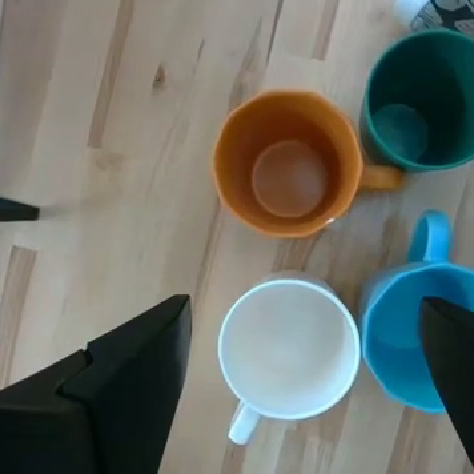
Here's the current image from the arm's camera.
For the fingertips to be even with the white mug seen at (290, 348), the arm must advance 18.2 centimeters.
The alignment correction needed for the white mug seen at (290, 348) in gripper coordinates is 0.7 centimeters to the right and 13.4 centimeters down.
